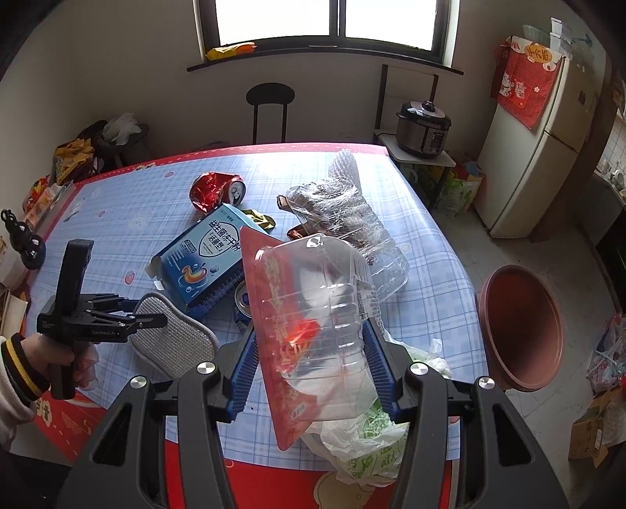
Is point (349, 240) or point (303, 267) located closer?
point (303, 267)

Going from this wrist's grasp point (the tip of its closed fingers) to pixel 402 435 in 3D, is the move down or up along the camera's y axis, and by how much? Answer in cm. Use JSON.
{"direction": "down", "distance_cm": 11.8}

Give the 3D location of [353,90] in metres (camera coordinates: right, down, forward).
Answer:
(0.232, -0.953, 1.093)

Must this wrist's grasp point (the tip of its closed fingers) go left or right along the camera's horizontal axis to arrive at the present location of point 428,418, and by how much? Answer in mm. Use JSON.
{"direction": "right", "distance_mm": 30}

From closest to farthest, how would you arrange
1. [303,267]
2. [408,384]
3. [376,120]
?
1. [408,384]
2. [303,267]
3. [376,120]

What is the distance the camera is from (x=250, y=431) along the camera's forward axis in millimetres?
218

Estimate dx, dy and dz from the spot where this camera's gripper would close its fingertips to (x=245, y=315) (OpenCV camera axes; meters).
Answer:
(-0.081, 0.030, 0.150)

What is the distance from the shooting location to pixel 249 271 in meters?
0.12

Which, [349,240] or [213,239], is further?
[213,239]

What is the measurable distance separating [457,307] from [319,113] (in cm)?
131.4

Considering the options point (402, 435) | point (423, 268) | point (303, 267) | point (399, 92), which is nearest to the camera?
point (303, 267)

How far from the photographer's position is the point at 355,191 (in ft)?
1.07

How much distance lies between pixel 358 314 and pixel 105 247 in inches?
21.64

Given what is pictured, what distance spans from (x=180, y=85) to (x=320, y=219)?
1311 millimetres

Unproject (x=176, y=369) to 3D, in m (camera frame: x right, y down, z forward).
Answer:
(-0.162, 0.130, 0.236)

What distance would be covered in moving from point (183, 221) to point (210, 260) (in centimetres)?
17.6

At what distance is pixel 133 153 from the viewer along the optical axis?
1.06 metres

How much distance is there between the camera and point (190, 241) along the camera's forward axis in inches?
12.66

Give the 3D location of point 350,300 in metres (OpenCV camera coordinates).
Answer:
(0.019, 0.019, 0.113)

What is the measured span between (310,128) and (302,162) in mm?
959

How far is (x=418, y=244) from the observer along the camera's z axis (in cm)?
34.2

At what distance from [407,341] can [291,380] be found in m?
0.21

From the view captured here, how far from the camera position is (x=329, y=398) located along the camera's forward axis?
10.4 centimetres

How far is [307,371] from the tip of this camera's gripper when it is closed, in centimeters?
2.8

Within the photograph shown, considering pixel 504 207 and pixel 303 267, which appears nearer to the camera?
pixel 303 267

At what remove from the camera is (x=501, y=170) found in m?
1.10

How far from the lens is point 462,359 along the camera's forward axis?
0.742ft
